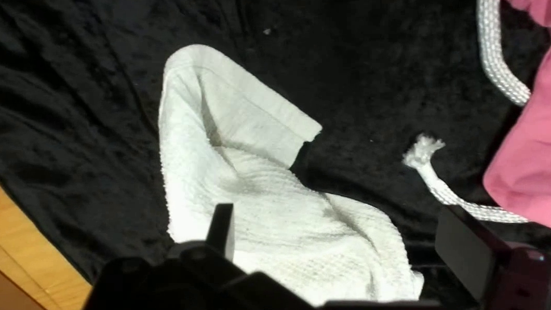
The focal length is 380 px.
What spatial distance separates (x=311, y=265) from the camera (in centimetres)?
30.6

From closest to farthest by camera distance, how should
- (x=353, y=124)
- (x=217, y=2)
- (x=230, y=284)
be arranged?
1. (x=230, y=284)
2. (x=217, y=2)
3. (x=353, y=124)

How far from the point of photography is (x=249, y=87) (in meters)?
0.281

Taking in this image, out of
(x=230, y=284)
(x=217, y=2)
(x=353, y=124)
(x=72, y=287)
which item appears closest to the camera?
(x=230, y=284)

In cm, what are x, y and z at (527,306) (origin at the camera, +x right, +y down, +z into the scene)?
(5.7, 3.4, 8.6)

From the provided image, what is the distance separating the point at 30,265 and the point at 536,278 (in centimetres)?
38.1

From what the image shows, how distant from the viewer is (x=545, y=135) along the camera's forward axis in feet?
0.973

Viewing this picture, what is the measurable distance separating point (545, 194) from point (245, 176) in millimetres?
243

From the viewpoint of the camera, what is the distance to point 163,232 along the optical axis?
331 millimetres

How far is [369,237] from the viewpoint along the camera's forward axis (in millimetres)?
315

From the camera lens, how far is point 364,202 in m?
0.325

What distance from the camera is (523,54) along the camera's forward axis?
11.08 inches

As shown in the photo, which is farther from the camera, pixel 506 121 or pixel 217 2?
pixel 506 121

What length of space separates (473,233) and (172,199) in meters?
0.205

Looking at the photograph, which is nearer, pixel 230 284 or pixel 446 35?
pixel 230 284

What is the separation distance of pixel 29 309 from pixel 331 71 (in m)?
0.347

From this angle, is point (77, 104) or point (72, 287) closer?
point (77, 104)

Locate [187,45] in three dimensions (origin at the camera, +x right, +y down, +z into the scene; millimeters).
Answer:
(-62, -77, 269)

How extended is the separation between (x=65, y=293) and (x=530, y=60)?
441mm

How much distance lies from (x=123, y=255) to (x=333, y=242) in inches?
7.31

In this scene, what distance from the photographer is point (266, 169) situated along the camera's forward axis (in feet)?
0.975

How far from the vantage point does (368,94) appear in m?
0.290

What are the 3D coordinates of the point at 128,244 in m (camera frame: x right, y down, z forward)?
(-0.130, 0.079, 0.331)
